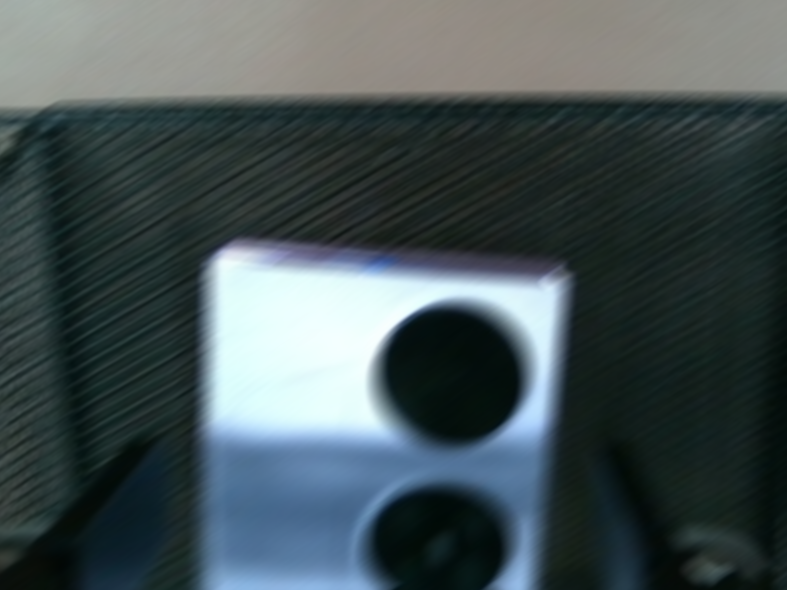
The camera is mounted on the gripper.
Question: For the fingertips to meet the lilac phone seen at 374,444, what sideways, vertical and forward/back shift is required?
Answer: 0.001 m left, 0.010 m up, 0.014 m back

